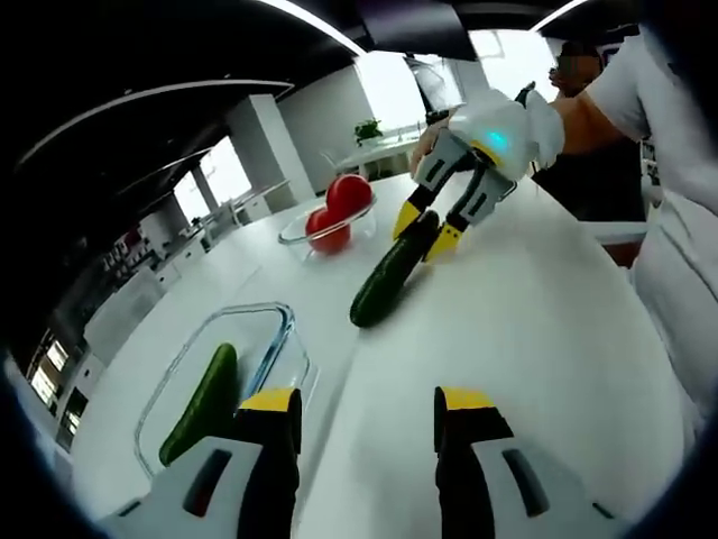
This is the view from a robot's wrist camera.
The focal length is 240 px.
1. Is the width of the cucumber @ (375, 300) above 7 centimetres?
No
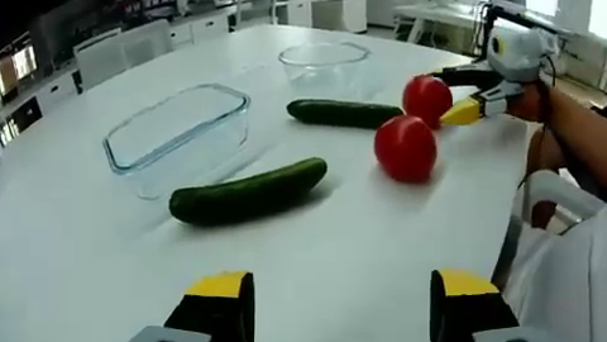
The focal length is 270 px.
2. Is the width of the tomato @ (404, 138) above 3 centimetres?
Yes
